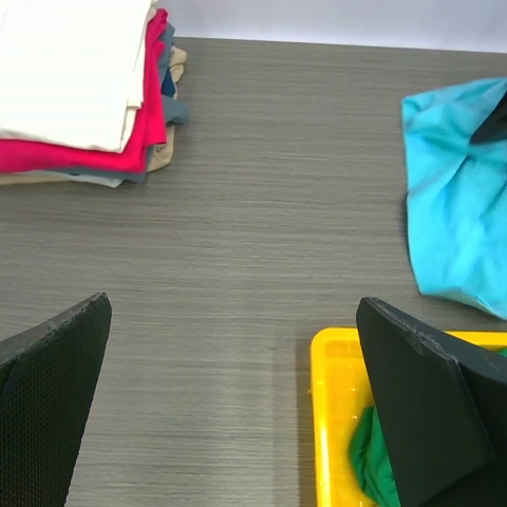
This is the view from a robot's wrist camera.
The remaining forward travel before the fingers are even with the yellow tray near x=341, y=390 is 7.5 cm.
To bring the tool in line with the yellow tray, nudge it right.
